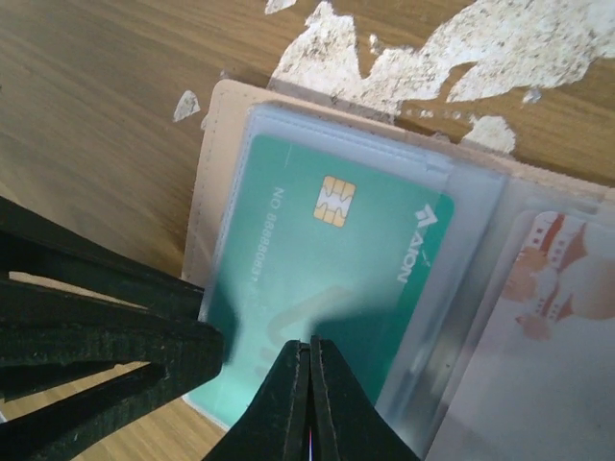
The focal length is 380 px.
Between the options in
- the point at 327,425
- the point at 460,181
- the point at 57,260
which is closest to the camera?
the point at 327,425

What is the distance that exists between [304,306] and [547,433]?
0.197ft

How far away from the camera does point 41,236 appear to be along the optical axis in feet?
0.324

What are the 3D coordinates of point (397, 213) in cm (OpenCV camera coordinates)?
(2.0, -0.4, 8.6)

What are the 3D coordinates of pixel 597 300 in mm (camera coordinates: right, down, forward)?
(57, 14, 74)

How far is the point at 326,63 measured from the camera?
104 mm

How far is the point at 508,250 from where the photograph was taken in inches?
3.18

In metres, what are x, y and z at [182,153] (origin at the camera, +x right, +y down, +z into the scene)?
(-0.044, -0.027, 0.130)

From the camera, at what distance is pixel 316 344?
0.090 m

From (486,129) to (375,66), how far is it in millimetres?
33

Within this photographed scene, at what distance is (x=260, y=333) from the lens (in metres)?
0.105

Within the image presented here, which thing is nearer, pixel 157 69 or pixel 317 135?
pixel 317 135

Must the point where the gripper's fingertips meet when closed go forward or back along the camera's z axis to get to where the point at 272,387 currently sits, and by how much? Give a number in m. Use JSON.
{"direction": "back", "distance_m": 0.027}

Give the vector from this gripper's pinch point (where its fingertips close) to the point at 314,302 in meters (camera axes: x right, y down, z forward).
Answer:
(0.001, -0.015, 0.001)

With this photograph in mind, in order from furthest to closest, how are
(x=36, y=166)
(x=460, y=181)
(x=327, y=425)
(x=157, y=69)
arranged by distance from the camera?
(x=36, y=166)
(x=157, y=69)
(x=460, y=181)
(x=327, y=425)

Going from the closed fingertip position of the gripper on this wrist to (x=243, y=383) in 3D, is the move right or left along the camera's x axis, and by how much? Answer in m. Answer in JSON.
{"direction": "left", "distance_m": 0.019}

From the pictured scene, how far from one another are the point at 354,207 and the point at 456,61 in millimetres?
43

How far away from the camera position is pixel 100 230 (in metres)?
0.154

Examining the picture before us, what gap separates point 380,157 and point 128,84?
0.107 metres

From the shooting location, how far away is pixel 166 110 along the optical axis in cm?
13.2

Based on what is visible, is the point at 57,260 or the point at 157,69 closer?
the point at 57,260

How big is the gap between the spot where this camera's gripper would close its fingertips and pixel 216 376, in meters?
0.030

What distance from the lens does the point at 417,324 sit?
0.087 metres

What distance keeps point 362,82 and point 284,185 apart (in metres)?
0.035

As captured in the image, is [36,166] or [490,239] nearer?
[490,239]

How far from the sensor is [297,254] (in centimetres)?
9.8

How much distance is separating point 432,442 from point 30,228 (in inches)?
4.61
